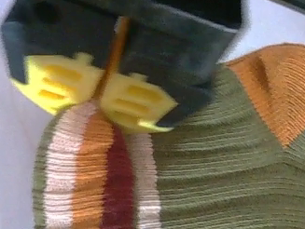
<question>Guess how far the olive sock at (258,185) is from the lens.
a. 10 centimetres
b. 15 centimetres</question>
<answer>b. 15 centimetres</answer>
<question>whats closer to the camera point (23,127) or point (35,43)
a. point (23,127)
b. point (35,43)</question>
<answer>b. point (35,43)</answer>
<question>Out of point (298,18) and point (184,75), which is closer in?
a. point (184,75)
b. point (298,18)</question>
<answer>a. point (184,75)</answer>
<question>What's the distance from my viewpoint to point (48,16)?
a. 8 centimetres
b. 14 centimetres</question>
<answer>a. 8 centimetres</answer>
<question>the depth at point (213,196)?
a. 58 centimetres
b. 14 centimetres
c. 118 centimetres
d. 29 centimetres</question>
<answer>b. 14 centimetres</answer>
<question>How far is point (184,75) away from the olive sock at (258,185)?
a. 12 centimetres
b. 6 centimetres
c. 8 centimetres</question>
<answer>c. 8 centimetres</answer>
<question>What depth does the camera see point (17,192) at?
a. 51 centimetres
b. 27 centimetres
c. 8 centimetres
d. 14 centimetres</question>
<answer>d. 14 centimetres</answer>
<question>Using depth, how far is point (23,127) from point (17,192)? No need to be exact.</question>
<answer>3 centimetres</answer>
